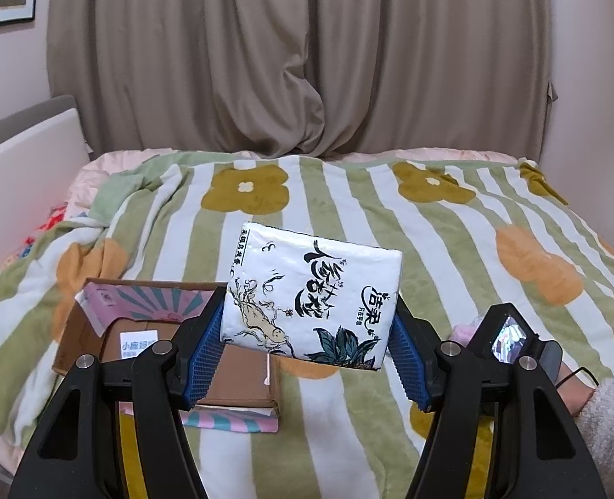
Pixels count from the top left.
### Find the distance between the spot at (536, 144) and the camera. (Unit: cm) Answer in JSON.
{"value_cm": 93.8}

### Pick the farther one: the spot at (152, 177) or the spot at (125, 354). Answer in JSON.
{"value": "spot at (152, 177)"}

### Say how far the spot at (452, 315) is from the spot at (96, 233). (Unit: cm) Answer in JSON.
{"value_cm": 75.2}

